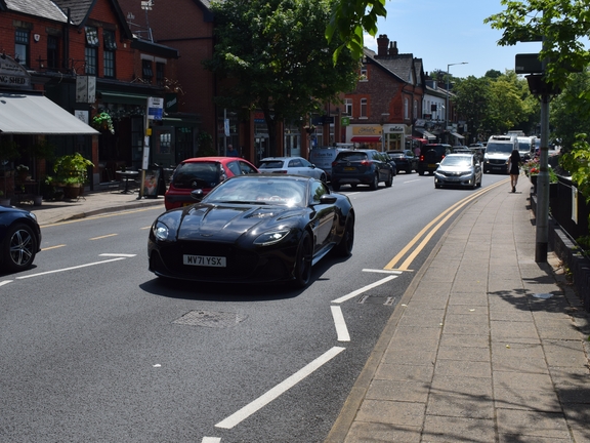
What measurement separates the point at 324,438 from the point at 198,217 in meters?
5.16

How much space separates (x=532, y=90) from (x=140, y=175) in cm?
2113

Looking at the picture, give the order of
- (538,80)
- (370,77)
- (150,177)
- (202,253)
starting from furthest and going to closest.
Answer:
(370,77) → (150,177) → (538,80) → (202,253)

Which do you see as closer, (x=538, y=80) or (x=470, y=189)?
(x=538, y=80)

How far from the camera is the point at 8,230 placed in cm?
1013

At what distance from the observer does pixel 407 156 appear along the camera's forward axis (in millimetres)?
52984

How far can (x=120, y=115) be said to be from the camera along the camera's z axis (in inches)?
1227

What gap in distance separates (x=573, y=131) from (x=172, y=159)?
61.7ft

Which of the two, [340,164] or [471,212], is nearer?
[471,212]

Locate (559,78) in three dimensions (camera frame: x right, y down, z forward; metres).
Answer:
(3.36, -1.81, 9.05)

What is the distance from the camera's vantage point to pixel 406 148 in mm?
76745

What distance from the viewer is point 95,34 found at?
30064mm

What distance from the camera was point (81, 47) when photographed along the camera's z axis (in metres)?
29.1

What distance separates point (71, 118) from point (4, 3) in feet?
14.8

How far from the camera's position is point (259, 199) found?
33.7ft

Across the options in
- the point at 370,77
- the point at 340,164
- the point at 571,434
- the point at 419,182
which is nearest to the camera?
the point at 571,434

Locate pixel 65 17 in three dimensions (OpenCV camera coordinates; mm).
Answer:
(-9022, -7978, 28115)

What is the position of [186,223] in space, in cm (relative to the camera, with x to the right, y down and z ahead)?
(-138, 2, 914)

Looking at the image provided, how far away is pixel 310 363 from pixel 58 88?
23.8 metres

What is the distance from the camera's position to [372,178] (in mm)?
31356

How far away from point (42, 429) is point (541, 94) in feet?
28.5

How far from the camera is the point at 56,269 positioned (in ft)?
35.2
